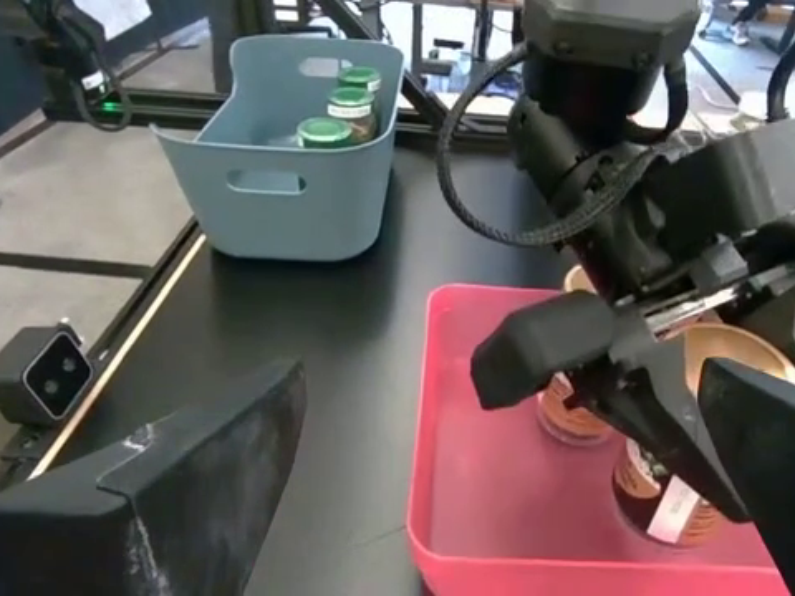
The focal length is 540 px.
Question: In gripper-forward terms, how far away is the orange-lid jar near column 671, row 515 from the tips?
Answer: 0.107 m

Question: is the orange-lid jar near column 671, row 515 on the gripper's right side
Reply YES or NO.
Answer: YES

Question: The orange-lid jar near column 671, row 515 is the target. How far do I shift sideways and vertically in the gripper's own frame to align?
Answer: right by 0.088 m, down by 0.134 m

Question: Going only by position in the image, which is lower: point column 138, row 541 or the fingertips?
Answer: point column 138, row 541

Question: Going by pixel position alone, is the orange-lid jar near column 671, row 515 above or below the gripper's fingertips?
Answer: below

